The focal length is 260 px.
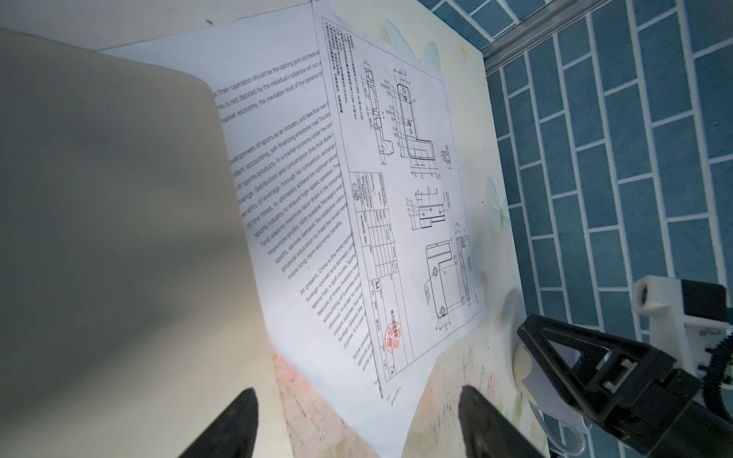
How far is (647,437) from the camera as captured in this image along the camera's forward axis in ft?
0.584

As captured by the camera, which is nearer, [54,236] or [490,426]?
[490,426]

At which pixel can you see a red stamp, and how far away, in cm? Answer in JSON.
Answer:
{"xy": [394, 337], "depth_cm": 22.4}

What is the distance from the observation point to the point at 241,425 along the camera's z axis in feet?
0.253

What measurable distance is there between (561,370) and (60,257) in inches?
12.89

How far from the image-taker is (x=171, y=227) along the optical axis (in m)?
0.125

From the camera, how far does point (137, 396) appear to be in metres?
0.109

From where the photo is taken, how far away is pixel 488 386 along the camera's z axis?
1.089 ft

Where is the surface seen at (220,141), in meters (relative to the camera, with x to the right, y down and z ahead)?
(-0.077, -0.055, 0.143)

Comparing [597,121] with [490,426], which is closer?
[490,426]

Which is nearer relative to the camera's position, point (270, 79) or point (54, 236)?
point (54, 236)

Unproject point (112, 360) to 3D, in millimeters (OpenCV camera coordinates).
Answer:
(-102, 43, 106)

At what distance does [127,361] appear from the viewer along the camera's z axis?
0.356 ft

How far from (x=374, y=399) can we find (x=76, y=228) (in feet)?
0.656

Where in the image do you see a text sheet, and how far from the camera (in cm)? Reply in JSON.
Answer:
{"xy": [286, 158], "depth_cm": 17.0}

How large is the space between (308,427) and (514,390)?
36.8cm

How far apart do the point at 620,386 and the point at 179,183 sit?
1.034ft

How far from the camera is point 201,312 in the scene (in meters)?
0.129

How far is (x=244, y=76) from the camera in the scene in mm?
157
